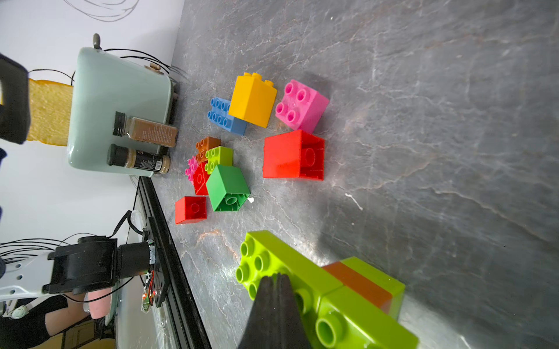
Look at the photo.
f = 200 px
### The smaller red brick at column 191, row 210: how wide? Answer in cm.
4.6 cm

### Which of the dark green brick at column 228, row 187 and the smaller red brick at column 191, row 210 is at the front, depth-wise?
the dark green brick

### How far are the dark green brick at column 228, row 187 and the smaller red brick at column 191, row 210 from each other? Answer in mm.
109 mm

